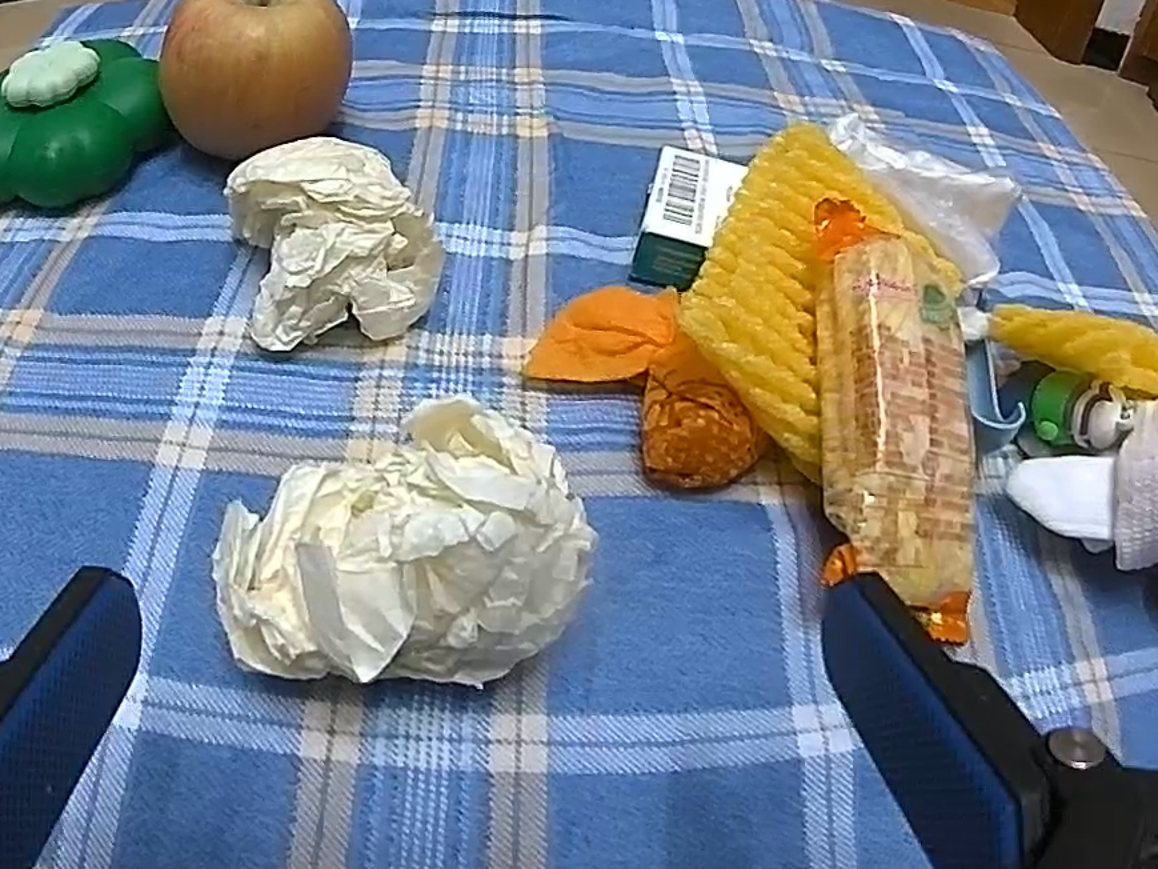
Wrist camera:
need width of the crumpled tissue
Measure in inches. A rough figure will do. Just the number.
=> 2
